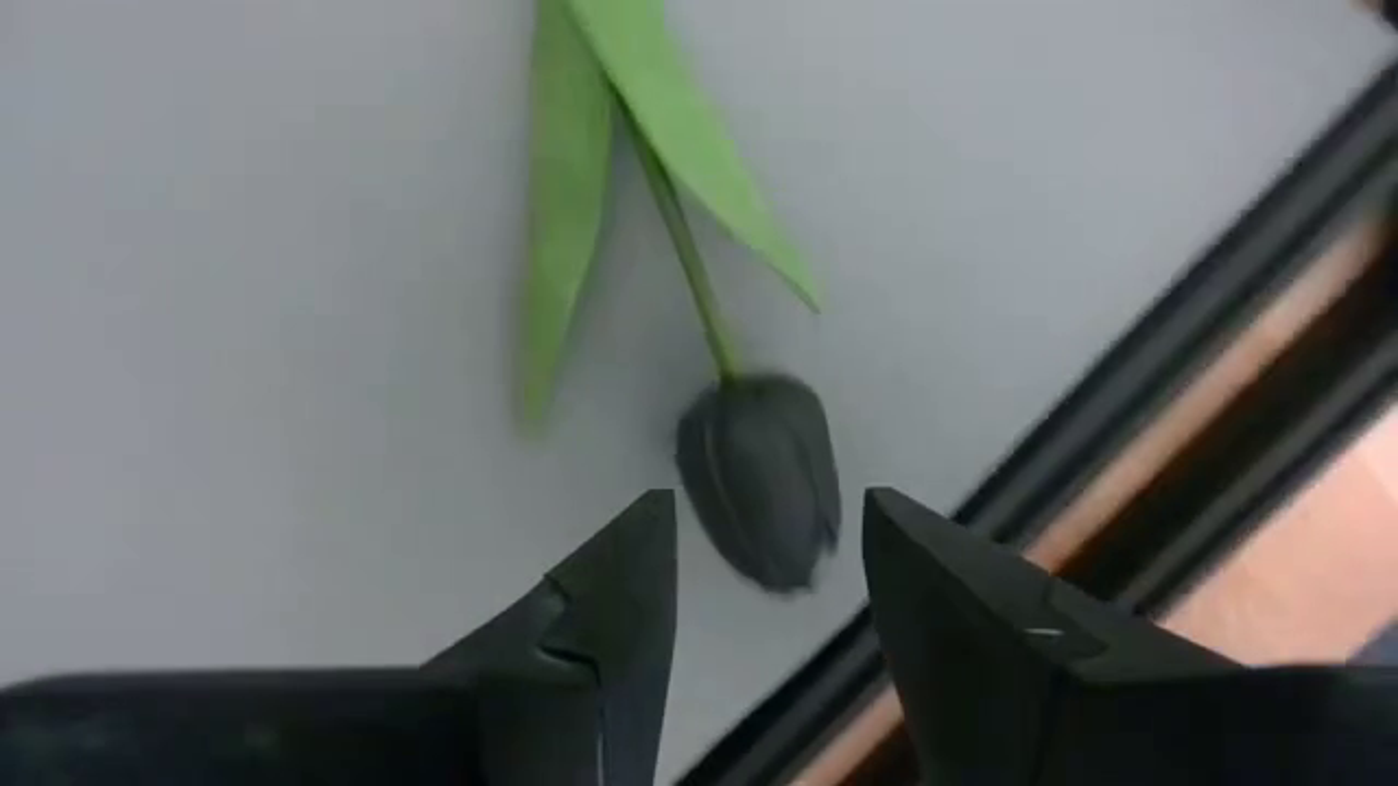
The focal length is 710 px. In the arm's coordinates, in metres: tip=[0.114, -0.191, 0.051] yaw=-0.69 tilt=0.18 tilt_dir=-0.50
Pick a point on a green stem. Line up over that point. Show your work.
Green stem: pixel (658, 177)
Where the gripper would land: (723, 432)
Gap right in the picture ≈ -0.010 m
Gap up in the picture ≈ 0.049 m
Picture right, in the arm's axes = (cos(yaw), sin(yaw)) = (cos(-0.69), sin(-0.69)) = (0.771, -0.637)
Picture up, in the arm's axes = (-sin(yaw), cos(yaw)) = (0.637, 0.771)
Move = gap right · picture right + gap up · picture up = -0.010 · (0.771, -0.637) + 0.049 · (0.637, 0.771) = (0.024, 0.044) m
New position = tip + move = (0.114, -0.191) + (0.024, 0.044) = (0.138, -0.147) m
Distance to move = √(0.024² + 0.044²) = 0.050 m
Already lined up (within 0.02 m)? 0.050 ≥ 0.02, so no
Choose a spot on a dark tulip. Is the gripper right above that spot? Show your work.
Dark tulip: pixel (754, 457)
Where the gripper would land: (723, 432)
Gap right in the picture ≈ 0.006 m
Gap up in the picture ≈ -0.004 m
Picture right, in the arm's axes = (cos(yaw), sin(yaw)) = (cos(-0.69), sin(-0.69)) = (0.771, -0.637)
Picture up, in the arm's axes = (-sin(yaw), cos(yaw)) = (0.637, 0.771)
Move = gap right · picture right + gap up · picture up = 0.006 · (0.771, -0.637) + (-0.004) · (0.637, 0.771) = (0.002, -0.007) m
New position = tip + move = (0.114, -0.191) + (0.002, -0.007) = (0.116, -0.198) m
Distance to move = √(0.002² + (-0.007)²) = 0.007 m
Lined up (within 0.02 m)? 0.007 < 0.02, so yes
